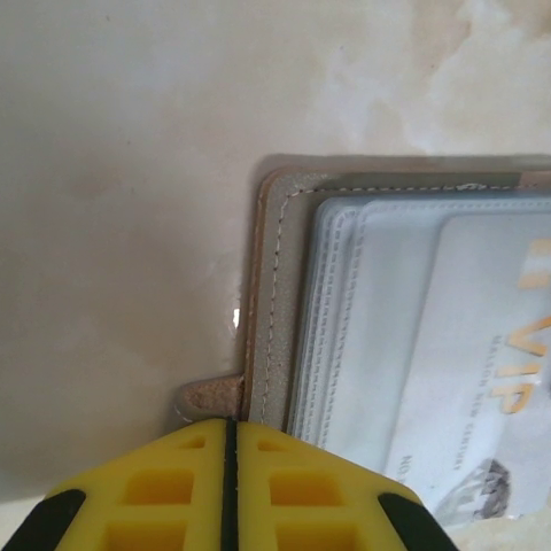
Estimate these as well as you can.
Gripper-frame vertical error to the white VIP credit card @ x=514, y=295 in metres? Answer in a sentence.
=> I'd say 0.027 metres up.
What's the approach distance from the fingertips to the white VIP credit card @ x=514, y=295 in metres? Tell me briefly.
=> Roughly 0.016 metres.
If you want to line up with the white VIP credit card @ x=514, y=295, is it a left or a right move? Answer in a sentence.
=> I'd say right.
